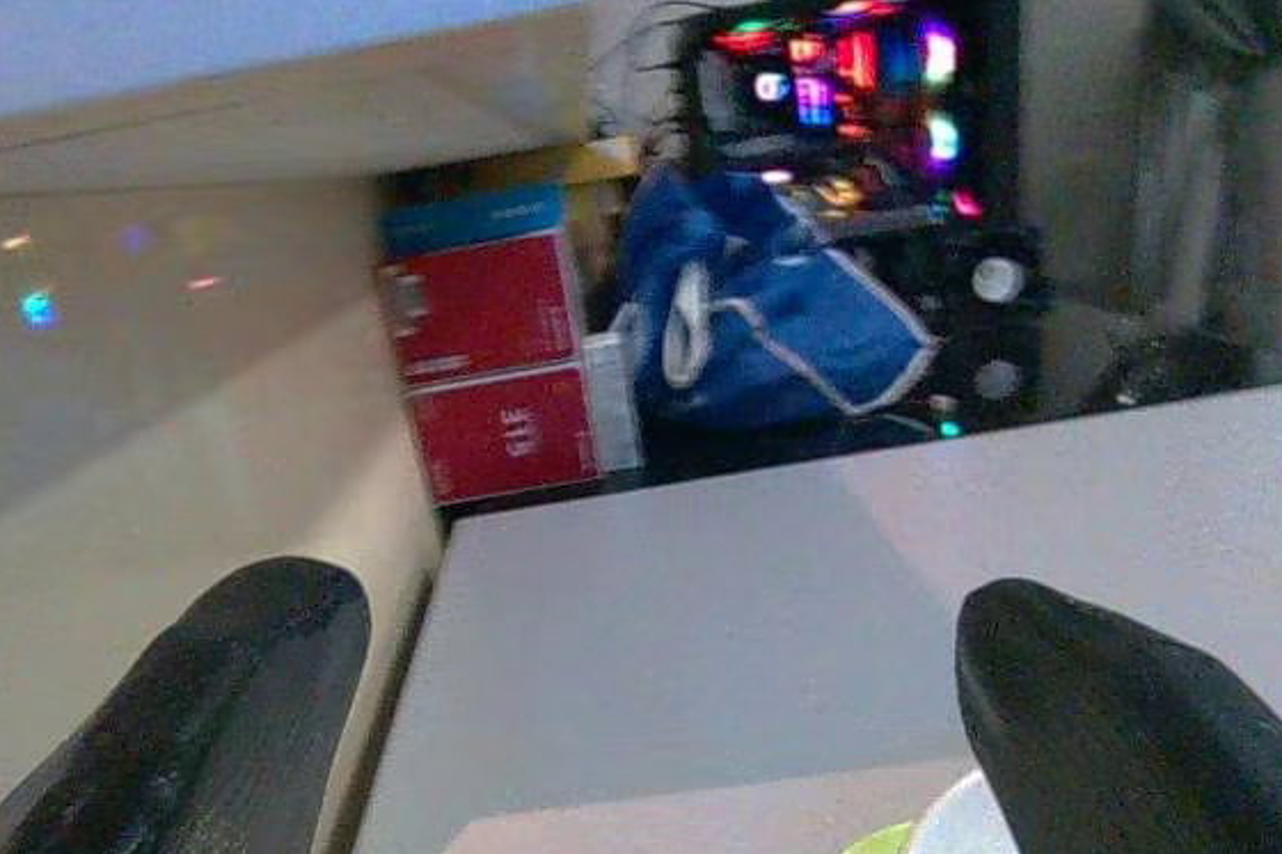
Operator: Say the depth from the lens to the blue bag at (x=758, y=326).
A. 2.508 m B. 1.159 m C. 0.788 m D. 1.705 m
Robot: C.
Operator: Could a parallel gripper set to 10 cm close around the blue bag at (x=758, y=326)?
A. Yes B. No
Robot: B.
